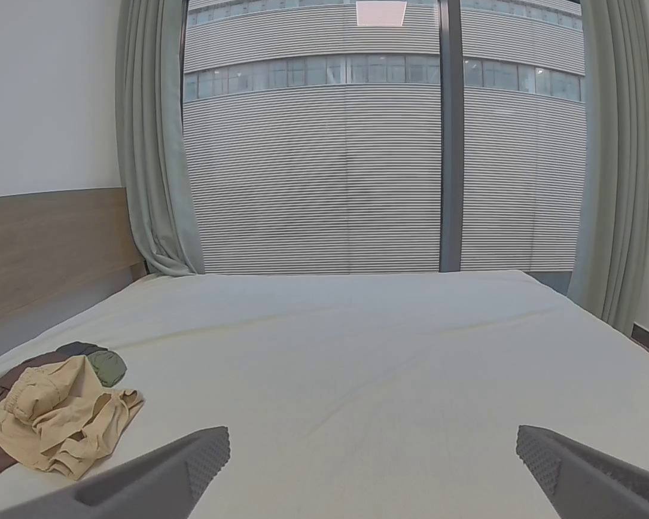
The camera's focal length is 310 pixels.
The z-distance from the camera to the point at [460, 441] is 16.3 inches.
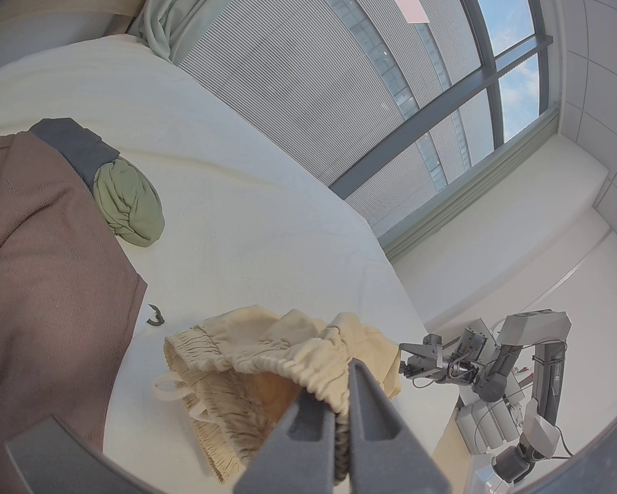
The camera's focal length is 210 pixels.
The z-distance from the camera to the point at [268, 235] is 19.3 inches.
